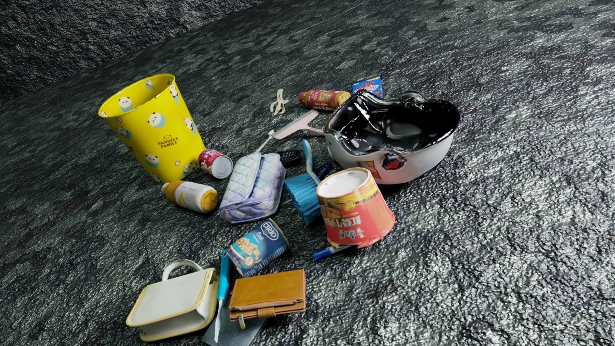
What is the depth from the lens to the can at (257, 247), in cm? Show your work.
Edge pixels: (234, 265), (282, 231)
Physical size parallel to the image plane ≈ 11.6 cm
Size in pixels = √((282 − 234)² + (265 − 231)²) = 59 px
Focal length ≈ 440 px
Distance from the camera = focal length × physical size ÷ size in pixels = 440 × 11.6 ÷ 59 = 86.5 cm
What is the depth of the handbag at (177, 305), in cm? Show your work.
Edge pixels: (128, 315), (214, 314)
Physical size parallel to the image plane ≈ 17.0 cm
Size in pixels = √((214 − 128)² + (315 − 314)²) = 86 px
Distance from the camera = focal length × physical size ÷ size in pixels = 440 × 17.0 ÷ 86 = 87.0 cm
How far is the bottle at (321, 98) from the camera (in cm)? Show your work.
Edge pixels: (298, 95), (349, 97)
Physical size parallel to the image plane ≈ 15.0 cm
Size in pixels = √((349 − 298)² + (97 − 95)²) = 51 px
Distance from the camera = focal length × physical size ÷ size in pixels = 440 × 15.0 ÷ 51 = 129.4 cm
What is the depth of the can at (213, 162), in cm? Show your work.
Edge pixels: (199, 153), (231, 172)
Physical size parallel to the image plane ≈ 10.2 cm
Size in pixels = √((231 − 199)² + (172 − 153)²) = 37 px
Distance from the camera = focal length × physical size ÷ size in pixels = 440 × 10.2 ÷ 37 = 121.3 cm
